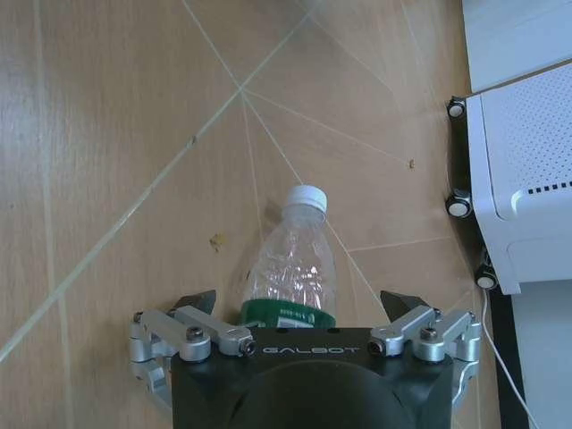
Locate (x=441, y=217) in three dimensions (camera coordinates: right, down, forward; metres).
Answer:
(0.353, 0.000, 0.776)

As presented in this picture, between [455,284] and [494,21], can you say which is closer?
[455,284]

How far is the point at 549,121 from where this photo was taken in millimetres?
849

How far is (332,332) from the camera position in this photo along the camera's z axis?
0.485ft

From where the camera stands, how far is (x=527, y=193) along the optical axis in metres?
0.734

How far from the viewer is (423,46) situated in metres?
1.004

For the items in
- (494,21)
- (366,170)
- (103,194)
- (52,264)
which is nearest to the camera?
(52,264)

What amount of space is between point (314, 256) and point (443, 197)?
70.8cm

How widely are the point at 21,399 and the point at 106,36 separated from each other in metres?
0.183

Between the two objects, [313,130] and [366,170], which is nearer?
[313,130]

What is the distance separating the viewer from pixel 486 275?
0.940 meters

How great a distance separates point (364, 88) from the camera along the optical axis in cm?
52.5

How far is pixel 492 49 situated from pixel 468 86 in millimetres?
212

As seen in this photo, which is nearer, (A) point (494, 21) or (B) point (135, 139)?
(B) point (135, 139)

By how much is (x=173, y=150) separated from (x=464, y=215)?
78.8 cm

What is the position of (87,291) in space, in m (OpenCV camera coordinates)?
(-0.091, 0.035, 0.163)

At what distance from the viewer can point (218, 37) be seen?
27.3 cm

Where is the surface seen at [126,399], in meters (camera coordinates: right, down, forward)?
(-0.075, 0.088, 0.167)

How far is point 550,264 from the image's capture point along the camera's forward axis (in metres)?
0.814

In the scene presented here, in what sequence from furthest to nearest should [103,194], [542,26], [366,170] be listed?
[542,26], [366,170], [103,194]

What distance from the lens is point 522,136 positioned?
0.860m

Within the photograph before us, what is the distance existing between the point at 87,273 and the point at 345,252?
26.2 centimetres

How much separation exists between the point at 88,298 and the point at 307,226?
141 mm
